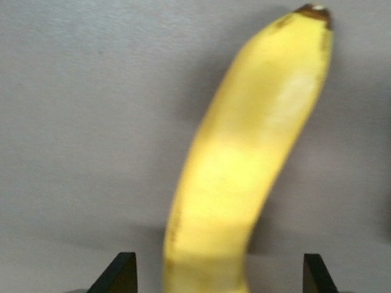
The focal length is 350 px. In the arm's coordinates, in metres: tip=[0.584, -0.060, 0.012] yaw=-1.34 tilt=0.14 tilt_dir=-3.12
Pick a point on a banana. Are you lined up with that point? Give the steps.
Banana: pixel (248, 161)
Spot straight below the gripper: (219, 277)
Offset right in the image: about 0.015 m
Offset up in the image: about 0.063 m
Image right, in the arm's axes = (cos(yaw), sin(yaw)) = (cos(-1.34), sin(-1.34)) = (0.229, -0.973)
Image up, in the arm's axes = (-sin(yaw), cos(yaw)) = (0.973, 0.229)
Move = offset right * image right + offset up * image up = 0.015 * (0.229, -0.973) + 0.063 * (0.973, 0.229) = (0.065, 0.000) m
Goal = tip + move = (0.584, -0.060) + (0.065, 0.000) = (0.649, -0.060) m
Distance to move = sqrt(0.065^2 + 0.000^2) = 0.065 m
Lined up (within 0.02 m)? 0.065 >= 0.02, so no
